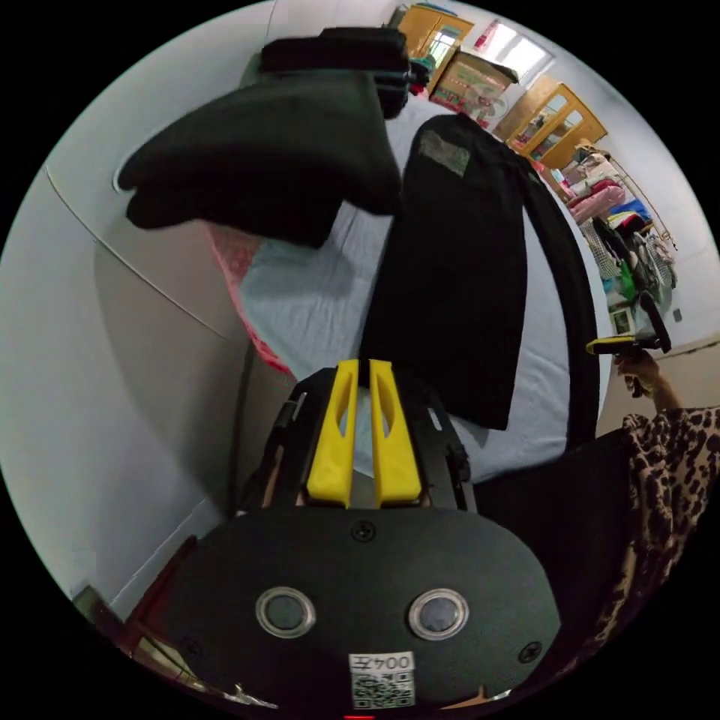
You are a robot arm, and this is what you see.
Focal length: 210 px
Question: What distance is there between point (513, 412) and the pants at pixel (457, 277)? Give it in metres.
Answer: I get 0.216 metres.

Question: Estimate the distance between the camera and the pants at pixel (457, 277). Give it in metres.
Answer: Its depth is about 0.254 metres.

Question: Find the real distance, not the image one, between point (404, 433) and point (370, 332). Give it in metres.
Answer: Around 0.158 metres.

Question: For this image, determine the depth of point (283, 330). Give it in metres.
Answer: It's about 0.215 metres away.

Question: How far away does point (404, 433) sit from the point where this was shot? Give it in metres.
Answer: It's about 0.080 metres away.

